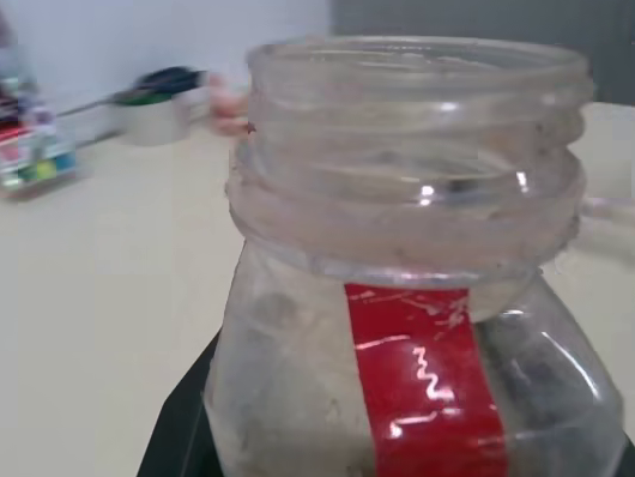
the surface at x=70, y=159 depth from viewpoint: 459 mm.
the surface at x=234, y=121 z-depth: 529 mm.
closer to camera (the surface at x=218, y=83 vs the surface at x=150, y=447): The surface at x=150, y=447.
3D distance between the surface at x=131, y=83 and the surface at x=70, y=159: 186 mm.
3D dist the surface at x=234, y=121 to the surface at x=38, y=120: 189 mm.
